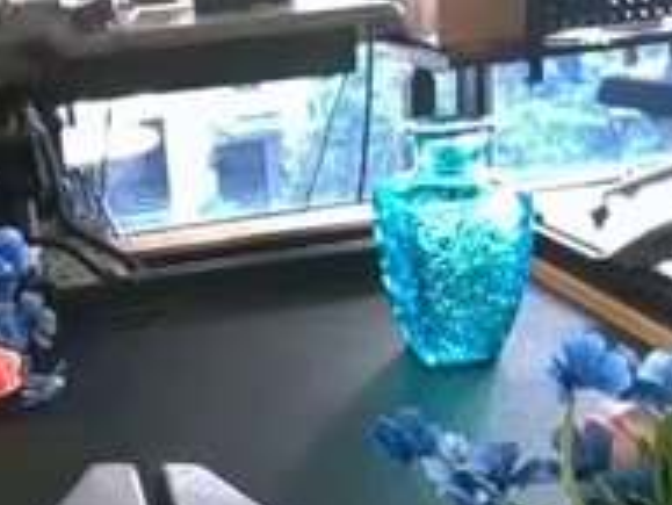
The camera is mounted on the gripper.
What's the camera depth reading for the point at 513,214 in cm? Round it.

about 62 centimetres

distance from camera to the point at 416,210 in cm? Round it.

about 62 centimetres

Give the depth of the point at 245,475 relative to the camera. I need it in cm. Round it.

about 52 centimetres

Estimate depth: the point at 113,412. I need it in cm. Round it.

about 59 centimetres

